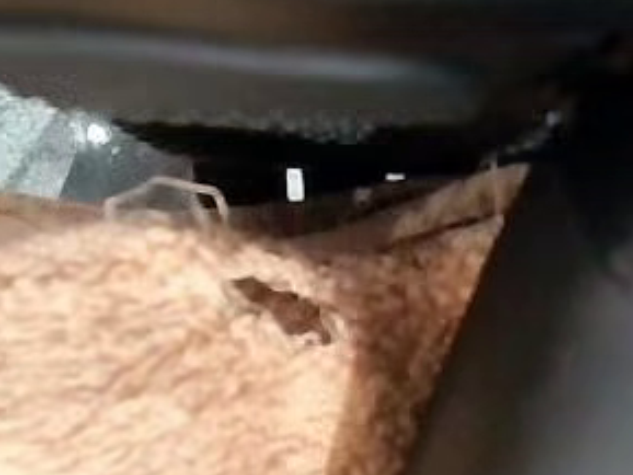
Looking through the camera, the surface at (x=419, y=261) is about 7.6 cm away.
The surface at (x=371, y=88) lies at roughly 6.3 cm from the camera.
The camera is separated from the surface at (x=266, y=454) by 7.4 cm.
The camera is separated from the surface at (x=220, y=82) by 6.4 cm.
